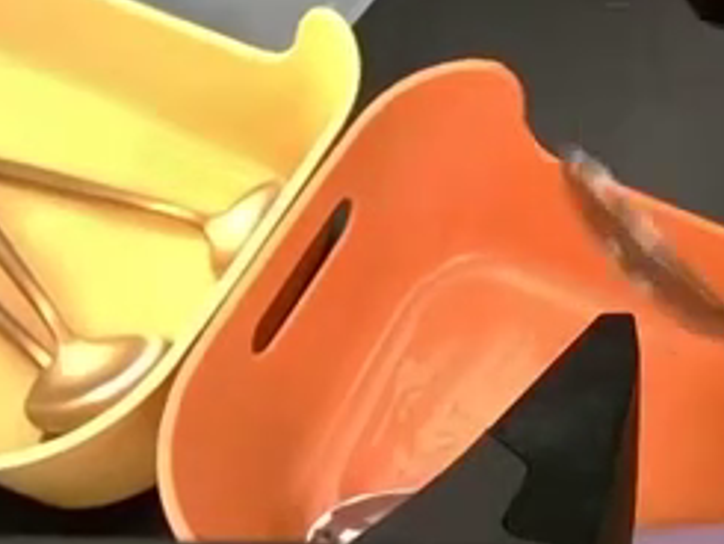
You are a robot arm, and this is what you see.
Question: Tell me which of the point at [22, 184] and the point at [660, 542] is more distant from the lens.
Answer: The point at [22, 184].

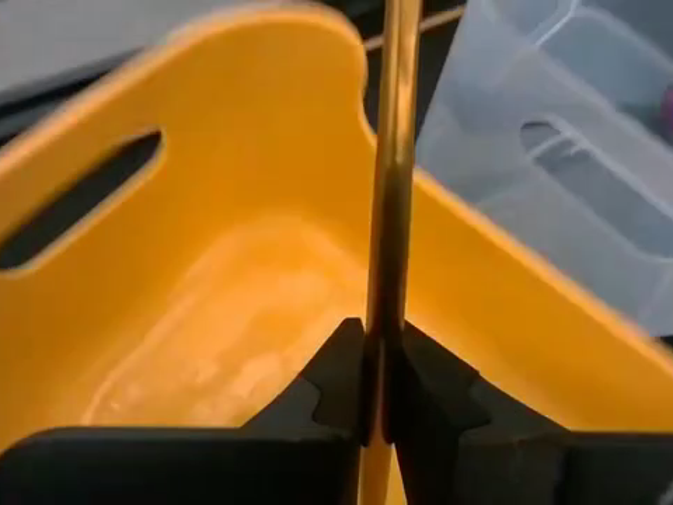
Question: Tell me which of the point at [467, 383] and the point at [323, 233] is more distant from the lens.
Answer: The point at [323, 233].

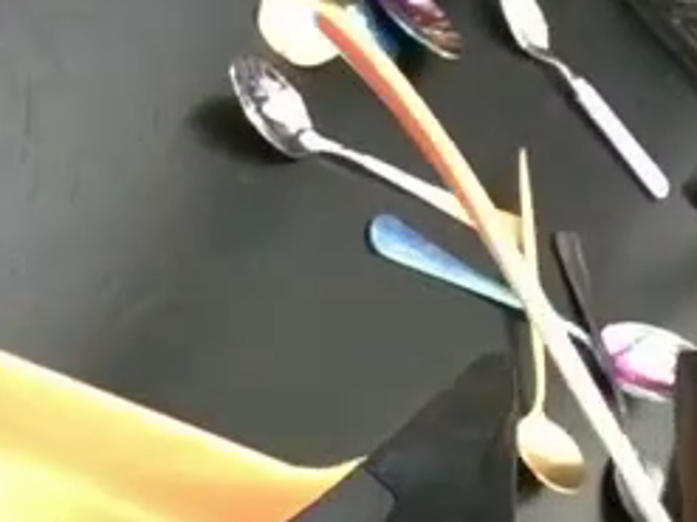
Question: Tell me which of the point at [435, 306] and the point at [579, 32] is more distant from the lens.
Answer: The point at [579, 32].

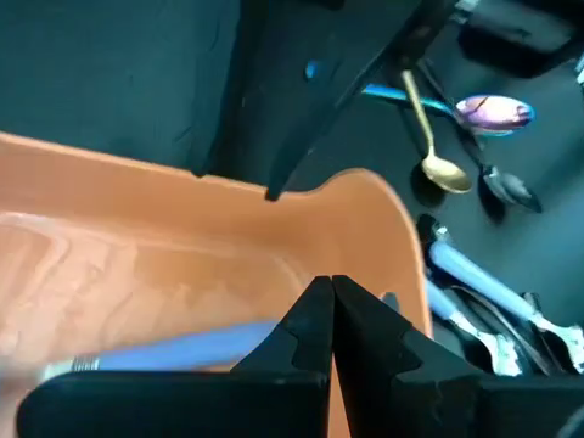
Question: Tell me which of the point at [521, 73] and the point at [453, 248] is more distant from the lens.
Answer: The point at [453, 248].

